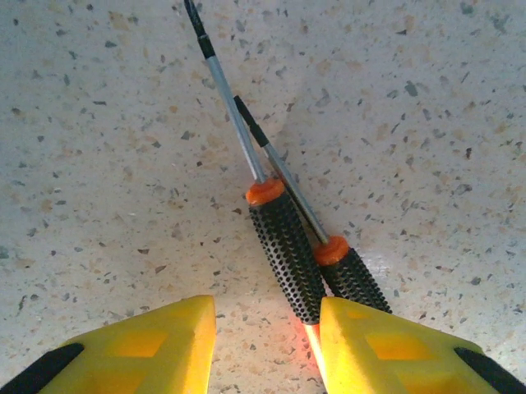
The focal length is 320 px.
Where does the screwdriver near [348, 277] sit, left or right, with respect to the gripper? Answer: right
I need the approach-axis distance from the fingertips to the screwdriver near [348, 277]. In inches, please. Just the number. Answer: 0.3
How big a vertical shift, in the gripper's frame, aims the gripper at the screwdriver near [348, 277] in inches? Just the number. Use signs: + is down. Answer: -0.3
